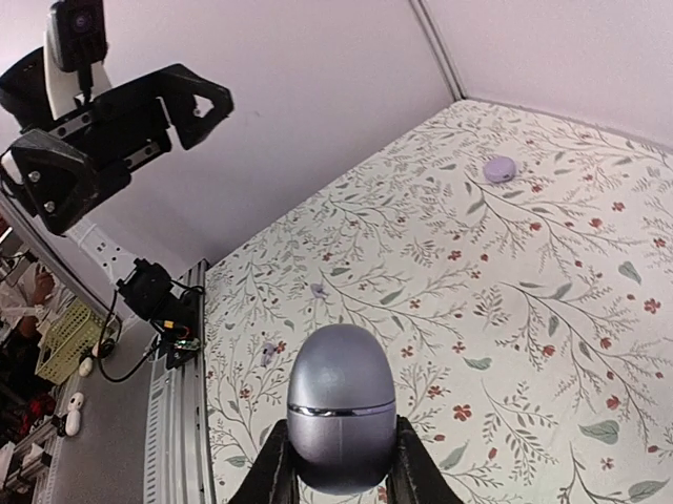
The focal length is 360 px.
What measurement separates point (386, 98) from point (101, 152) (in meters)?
0.68

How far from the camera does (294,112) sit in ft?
2.36

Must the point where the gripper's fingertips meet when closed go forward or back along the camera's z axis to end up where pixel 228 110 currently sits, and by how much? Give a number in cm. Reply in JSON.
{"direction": "forward", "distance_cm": 11.1}

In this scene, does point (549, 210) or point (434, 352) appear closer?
point (434, 352)

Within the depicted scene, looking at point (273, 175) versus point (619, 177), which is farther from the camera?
point (273, 175)

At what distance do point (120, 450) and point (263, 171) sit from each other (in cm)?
61.6

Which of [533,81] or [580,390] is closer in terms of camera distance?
[580,390]

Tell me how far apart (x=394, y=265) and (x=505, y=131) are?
329 mm

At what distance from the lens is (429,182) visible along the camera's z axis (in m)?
0.56

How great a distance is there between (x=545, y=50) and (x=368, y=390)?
2.044 feet

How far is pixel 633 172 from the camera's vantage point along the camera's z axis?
33.8 cm

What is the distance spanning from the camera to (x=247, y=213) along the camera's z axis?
2.578 feet

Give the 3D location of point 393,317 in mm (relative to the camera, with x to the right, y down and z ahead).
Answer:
(64, 76, 395)

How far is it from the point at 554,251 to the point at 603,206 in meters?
0.09

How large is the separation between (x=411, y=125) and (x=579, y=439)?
75.0 cm

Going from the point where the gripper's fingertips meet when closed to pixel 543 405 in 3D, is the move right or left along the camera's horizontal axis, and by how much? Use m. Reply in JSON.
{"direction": "right", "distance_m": 0.164}

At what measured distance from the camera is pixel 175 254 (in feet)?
2.54

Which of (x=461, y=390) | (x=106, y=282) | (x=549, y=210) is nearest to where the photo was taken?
(x=461, y=390)

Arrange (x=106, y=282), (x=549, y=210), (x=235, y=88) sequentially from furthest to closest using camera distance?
(x=106, y=282) → (x=235, y=88) → (x=549, y=210)

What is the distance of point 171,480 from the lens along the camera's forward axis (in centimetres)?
35.7

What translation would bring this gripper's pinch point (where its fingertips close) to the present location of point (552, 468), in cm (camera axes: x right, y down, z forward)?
(15.8, 10.9, 10.4)

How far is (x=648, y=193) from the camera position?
30.7 centimetres

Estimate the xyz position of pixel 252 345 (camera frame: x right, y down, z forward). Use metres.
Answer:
(-0.118, 0.135, 0.483)

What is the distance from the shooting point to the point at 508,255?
36.9cm

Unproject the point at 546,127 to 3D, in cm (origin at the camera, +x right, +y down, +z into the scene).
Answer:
(34.7, -20.3, 50.3)

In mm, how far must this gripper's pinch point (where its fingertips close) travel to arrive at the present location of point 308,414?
23

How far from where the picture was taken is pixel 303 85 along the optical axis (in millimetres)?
697
